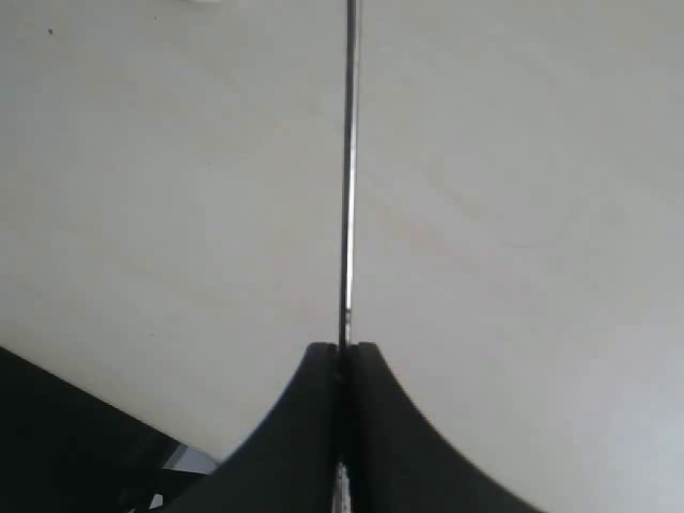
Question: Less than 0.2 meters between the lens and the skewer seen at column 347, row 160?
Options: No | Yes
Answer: No

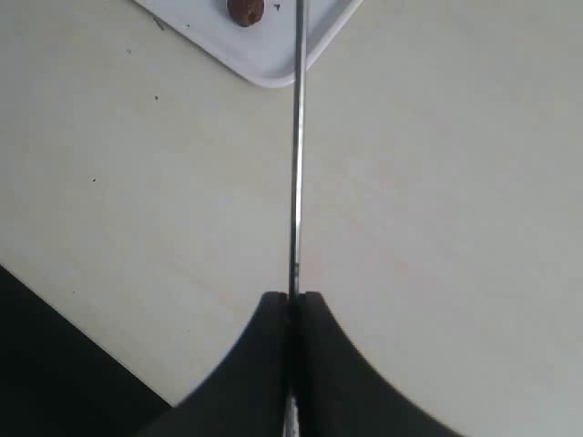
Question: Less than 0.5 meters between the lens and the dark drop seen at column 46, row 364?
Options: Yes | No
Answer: Yes

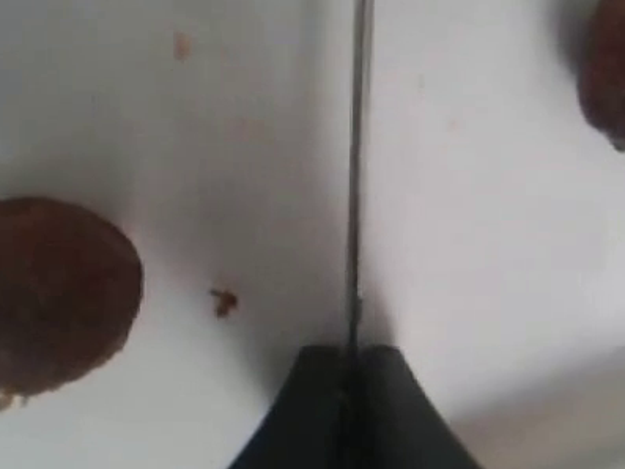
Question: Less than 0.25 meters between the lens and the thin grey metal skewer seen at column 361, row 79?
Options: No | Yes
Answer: Yes

